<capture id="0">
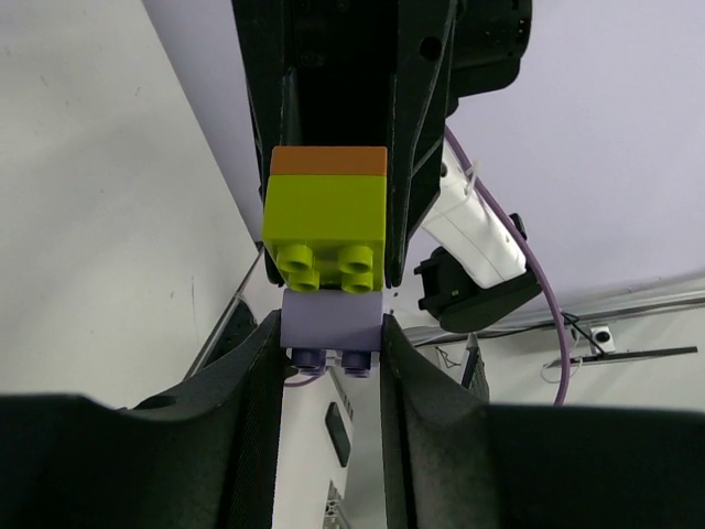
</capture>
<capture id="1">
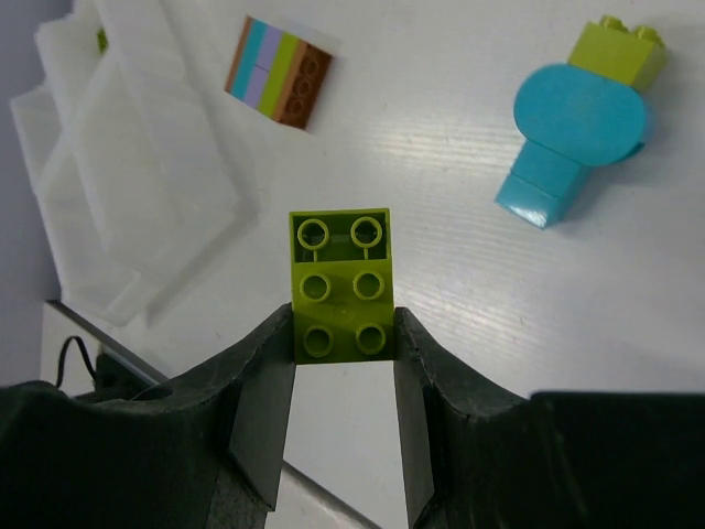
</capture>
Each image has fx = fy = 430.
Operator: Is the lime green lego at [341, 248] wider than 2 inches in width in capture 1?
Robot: no
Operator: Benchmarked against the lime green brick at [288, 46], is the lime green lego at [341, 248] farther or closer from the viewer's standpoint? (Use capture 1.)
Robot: closer
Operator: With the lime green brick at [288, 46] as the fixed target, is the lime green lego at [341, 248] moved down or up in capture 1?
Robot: up
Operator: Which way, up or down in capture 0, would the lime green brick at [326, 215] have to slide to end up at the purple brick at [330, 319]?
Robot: down
